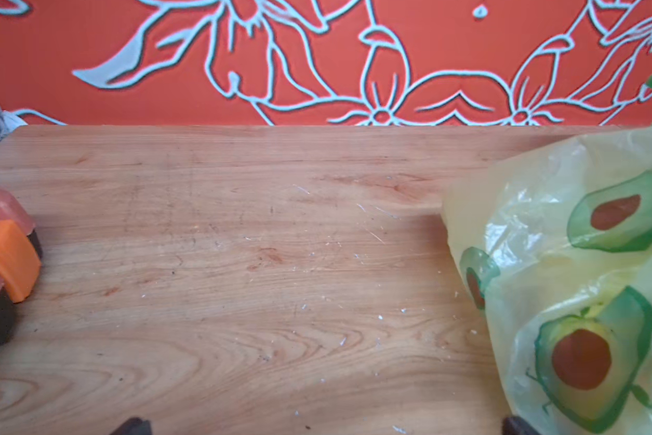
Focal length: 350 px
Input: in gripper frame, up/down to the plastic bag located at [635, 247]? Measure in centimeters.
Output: up: 1.1
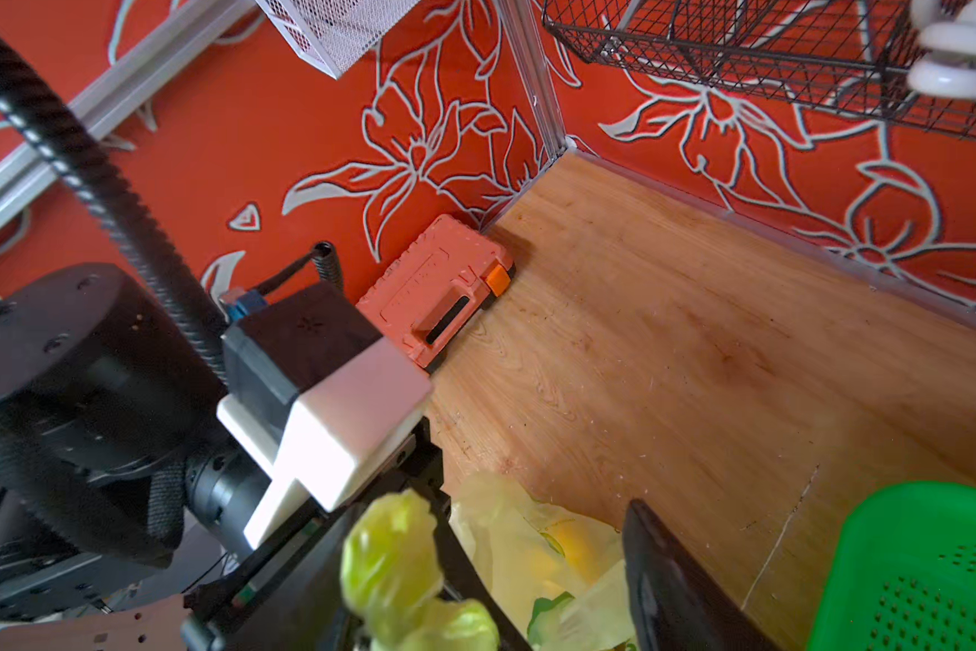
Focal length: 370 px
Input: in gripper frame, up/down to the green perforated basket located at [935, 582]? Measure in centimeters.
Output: down: 21.4
